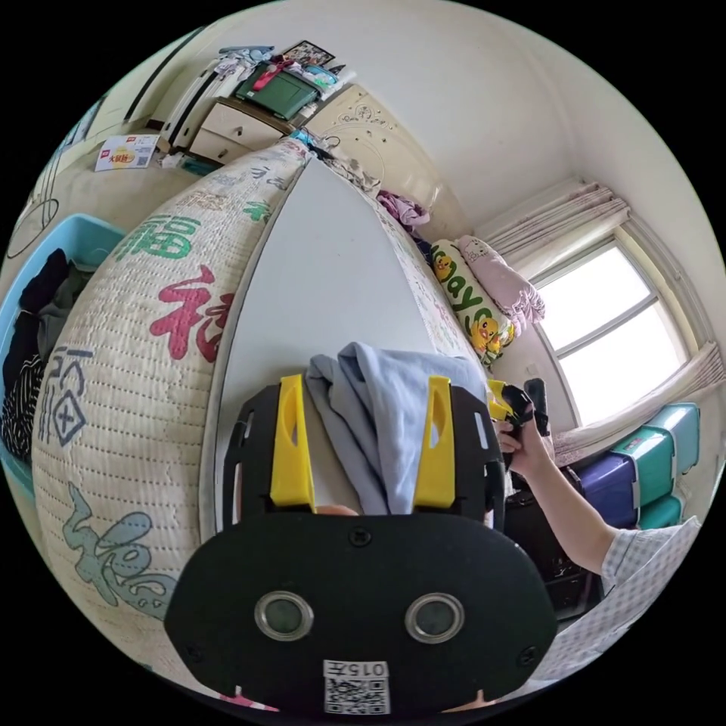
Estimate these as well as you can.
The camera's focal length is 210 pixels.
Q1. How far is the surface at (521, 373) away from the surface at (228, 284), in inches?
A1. My estimate is 86.0 in.

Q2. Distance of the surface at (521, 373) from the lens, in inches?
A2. Depth: 65.5 in.

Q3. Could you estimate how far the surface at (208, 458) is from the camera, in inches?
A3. 4.8 in, roughly.

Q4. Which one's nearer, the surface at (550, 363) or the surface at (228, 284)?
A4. The surface at (228, 284) is nearer the lens.

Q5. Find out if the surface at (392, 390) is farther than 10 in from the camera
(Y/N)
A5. N.

